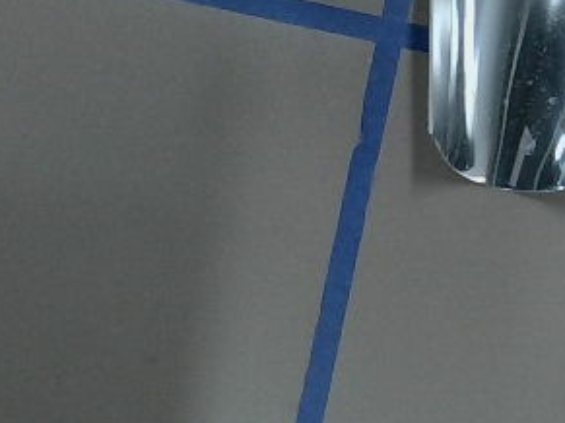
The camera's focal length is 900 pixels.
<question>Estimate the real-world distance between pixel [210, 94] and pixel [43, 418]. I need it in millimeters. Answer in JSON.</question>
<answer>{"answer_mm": 134}</answer>
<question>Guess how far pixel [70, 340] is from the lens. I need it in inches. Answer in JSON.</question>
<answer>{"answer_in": 13.4}</answer>
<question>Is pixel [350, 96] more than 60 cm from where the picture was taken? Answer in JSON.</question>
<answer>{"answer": false}</answer>
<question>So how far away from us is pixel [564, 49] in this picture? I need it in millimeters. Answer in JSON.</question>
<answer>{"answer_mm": 301}</answer>
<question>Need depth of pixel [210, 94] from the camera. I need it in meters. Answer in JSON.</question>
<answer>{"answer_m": 0.337}</answer>
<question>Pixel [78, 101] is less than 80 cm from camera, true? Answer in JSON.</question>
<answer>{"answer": true}</answer>
